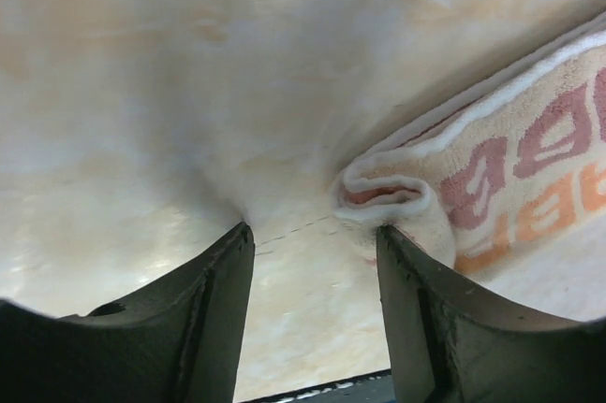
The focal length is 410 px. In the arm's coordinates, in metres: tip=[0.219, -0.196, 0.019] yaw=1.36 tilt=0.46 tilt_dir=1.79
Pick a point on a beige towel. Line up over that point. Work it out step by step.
Beige towel: pixel (569, 133)
Where the gripper would land: (298, 209)
Error right in the image ≈ 0.131 m
Error up in the image ≈ 0.010 m
Image right, in the arm's axes = (cos(yaw), sin(yaw)) = (cos(1.36), sin(1.36)) = (0.209, 0.978)
Image up, in the arm's axes = (-sin(yaw), cos(yaw)) = (-0.978, 0.209)
Move = error right × image right + error up × image up = 0.131 × (0.209, 0.978) + 0.010 × (-0.978, 0.209) = (0.018, 0.130) m
New position = tip + move = (0.219, -0.196) + (0.018, 0.130) = (0.237, -0.066) m
Distance to move = √(0.018² + 0.130²) = 0.131 m
Already lined up (within 0.02 m)? 0.131 ≥ 0.02, so no
